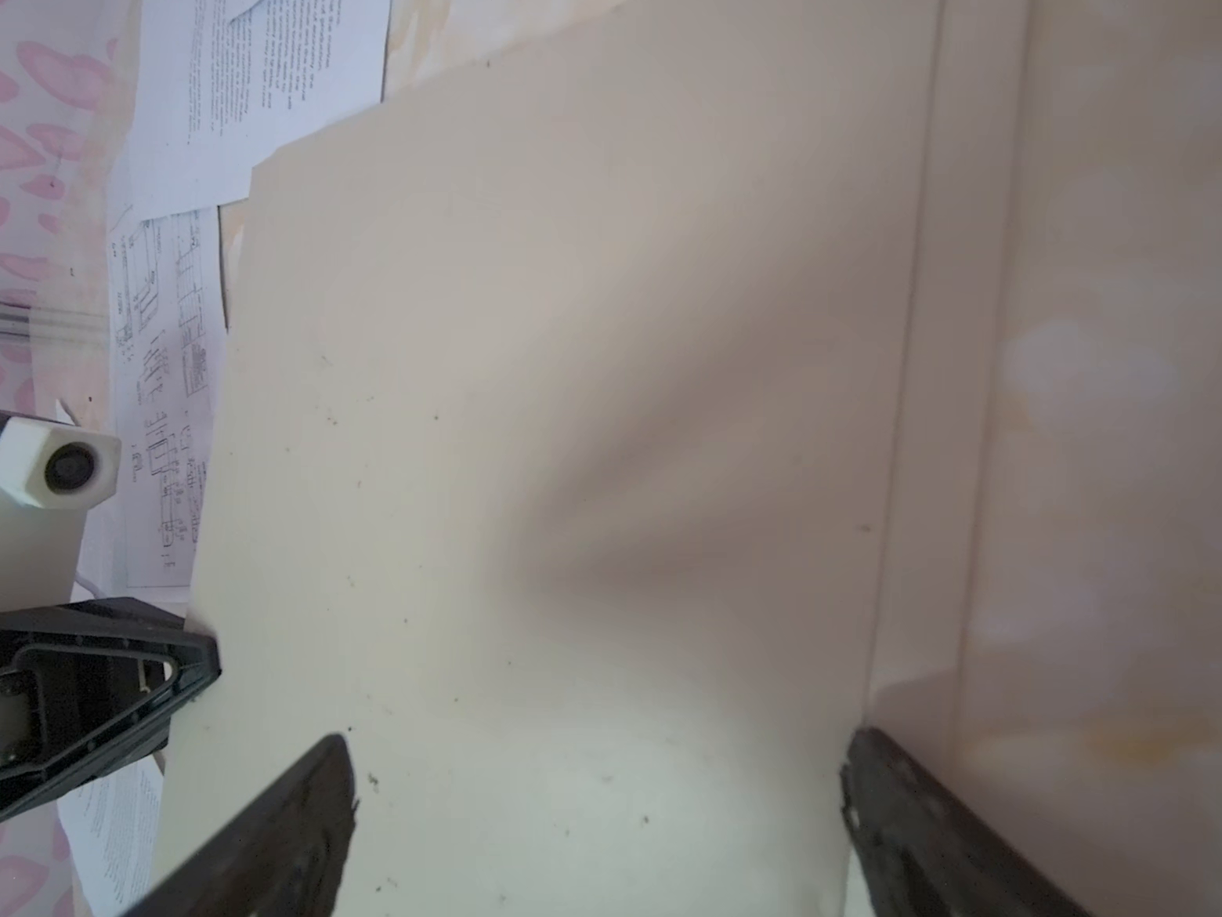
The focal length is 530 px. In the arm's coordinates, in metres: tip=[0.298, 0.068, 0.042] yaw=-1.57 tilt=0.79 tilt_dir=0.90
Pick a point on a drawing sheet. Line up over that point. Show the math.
Drawing sheet: pixel (160, 253)
Where the gripper would land: (665, 709)
Offset right in the picture ≈ -0.361 m
Offset up in the picture ≈ 0.173 m
Picture right, in the arm's axes = (cos(yaw), sin(yaw)) = (cos(-1.57), sin(-1.57)) = (0.001, -1.000)
Picture up, in the arm's axes = (-sin(yaw), cos(yaw)) = (1.000, 0.001)
Move = offset right · picture right + offset up · picture up = -0.361 · (0.001, -1.000) + 0.173 · (1.000, 0.001) = (0.173, 0.361) m
New position = tip + move = (0.298, 0.068) + (0.173, 0.361) = (0.471, 0.429) m
Distance to move = √(0.173² + 0.361²) = 0.400 m
Lined up before moving (within 0.02 m)? 0.400 ≥ 0.02, so no
